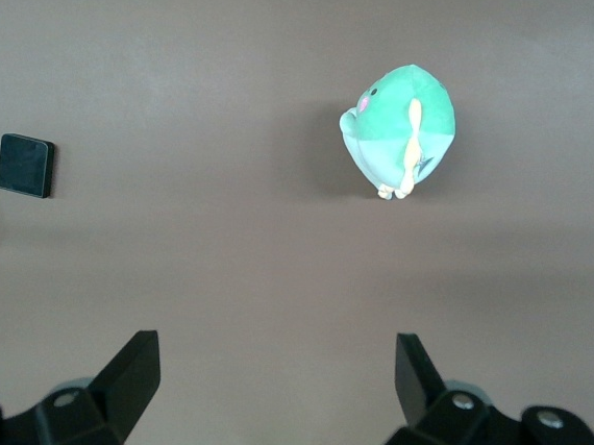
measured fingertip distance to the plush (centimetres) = 29
